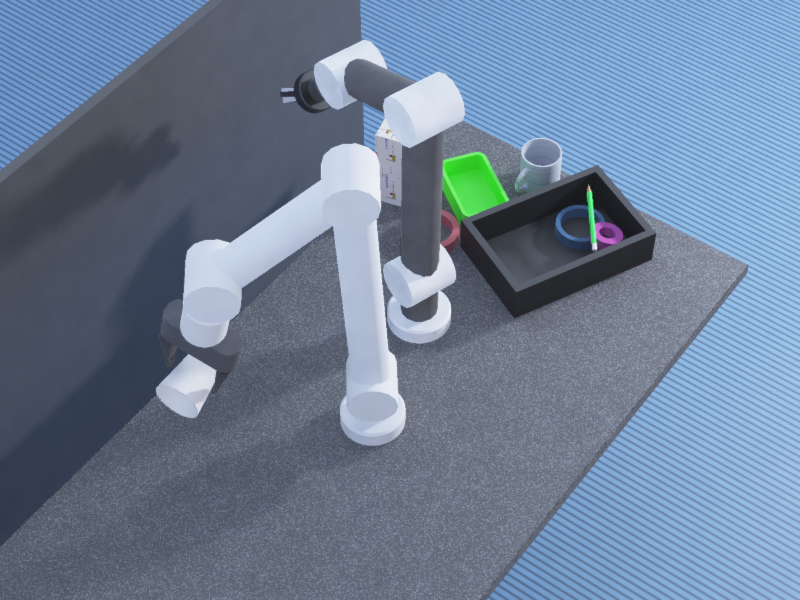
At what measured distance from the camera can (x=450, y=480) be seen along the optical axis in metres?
2.881

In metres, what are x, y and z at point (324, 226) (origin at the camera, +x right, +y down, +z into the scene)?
(-0.111, -0.108, 2.507)

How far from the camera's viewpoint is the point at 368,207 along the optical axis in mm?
2476

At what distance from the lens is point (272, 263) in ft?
8.311

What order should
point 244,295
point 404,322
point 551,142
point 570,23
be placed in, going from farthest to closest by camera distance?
point 570,23, point 244,295, point 551,142, point 404,322

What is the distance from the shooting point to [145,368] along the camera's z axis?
11.115 ft

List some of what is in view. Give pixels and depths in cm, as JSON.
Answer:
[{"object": "cup", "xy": [187, 387], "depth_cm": 280.7}, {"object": "pen", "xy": [591, 219], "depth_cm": 316.7}]

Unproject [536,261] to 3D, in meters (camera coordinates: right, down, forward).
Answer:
(0.256, -0.072, 3.191)

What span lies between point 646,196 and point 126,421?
156.4 centimetres

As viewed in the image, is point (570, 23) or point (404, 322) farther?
point (570, 23)

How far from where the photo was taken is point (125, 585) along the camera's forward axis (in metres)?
2.753

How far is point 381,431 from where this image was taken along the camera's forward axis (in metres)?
2.904

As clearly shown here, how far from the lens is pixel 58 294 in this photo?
3009 mm

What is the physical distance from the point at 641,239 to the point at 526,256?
0.220 meters

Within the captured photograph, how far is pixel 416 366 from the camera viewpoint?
3037 millimetres

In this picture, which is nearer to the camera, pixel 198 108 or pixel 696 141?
pixel 198 108

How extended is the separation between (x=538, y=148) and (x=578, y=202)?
0.435ft

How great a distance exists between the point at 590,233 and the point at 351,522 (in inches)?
29.34
